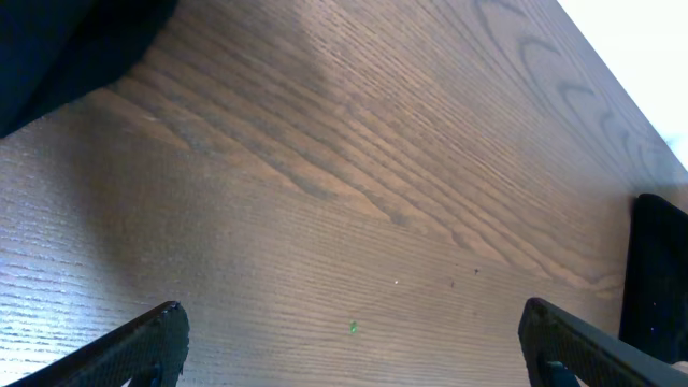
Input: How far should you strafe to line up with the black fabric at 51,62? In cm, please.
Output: 11.0 centimeters left
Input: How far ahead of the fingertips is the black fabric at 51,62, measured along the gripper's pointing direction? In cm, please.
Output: roughly 6.6 centimeters
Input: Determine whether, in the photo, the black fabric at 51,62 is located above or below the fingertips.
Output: above
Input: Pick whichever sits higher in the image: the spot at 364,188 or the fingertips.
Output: the spot at 364,188
